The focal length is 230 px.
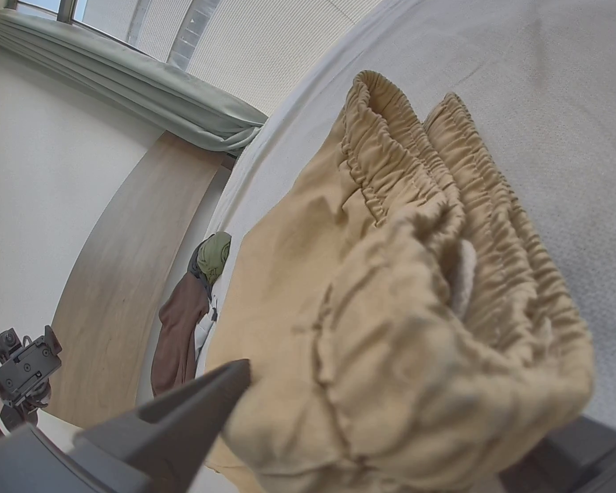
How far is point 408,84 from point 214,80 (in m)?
1.338

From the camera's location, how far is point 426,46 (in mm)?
162

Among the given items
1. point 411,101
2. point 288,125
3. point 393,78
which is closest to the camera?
point 411,101

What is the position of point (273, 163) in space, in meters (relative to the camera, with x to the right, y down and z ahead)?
(-0.072, -0.166, 0.448)

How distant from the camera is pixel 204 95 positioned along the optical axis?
1034 mm

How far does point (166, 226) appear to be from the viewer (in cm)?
99.4

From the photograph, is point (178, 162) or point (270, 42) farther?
point (178, 162)

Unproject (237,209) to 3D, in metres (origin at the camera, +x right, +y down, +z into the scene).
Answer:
(-0.183, -0.094, 0.582)

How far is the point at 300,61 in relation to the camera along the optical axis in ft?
3.186

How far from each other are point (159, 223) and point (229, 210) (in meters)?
0.593

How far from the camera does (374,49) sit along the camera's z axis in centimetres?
27.9

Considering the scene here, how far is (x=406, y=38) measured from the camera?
0.207 metres

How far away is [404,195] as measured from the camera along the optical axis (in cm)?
8.5

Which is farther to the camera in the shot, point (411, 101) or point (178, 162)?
point (178, 162)

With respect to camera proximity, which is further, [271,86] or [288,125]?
[271,86]

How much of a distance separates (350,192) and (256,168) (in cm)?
51.5

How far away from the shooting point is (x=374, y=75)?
0.337 feet

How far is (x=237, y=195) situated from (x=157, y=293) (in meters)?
0.600

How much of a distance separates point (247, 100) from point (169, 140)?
0.492m

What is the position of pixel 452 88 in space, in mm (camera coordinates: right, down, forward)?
(91, -105, 113)

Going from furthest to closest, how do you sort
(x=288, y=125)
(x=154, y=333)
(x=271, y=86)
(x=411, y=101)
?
(x=271, y=86)
(x=154, y=333)
(x=288, y=125)
(x=411, y=101)

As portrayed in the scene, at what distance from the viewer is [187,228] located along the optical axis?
3.423 ft

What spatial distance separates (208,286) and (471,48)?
22.90 inches
